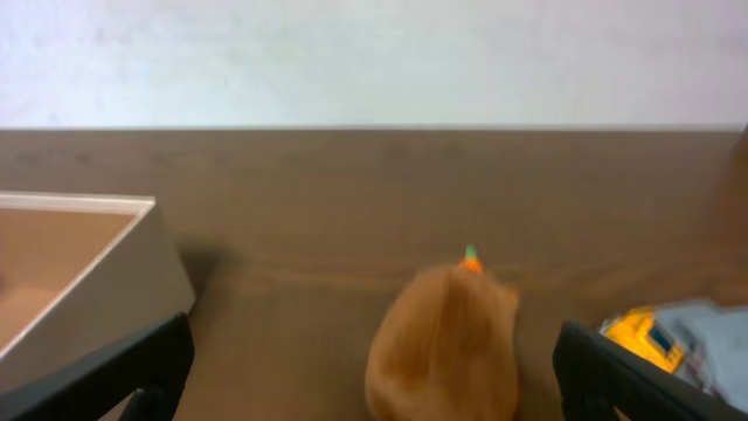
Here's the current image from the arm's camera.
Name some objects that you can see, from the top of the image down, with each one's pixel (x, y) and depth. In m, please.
white box: [80, 275], 0.309 m
brown plush toy: [444, 350], 0.205 m

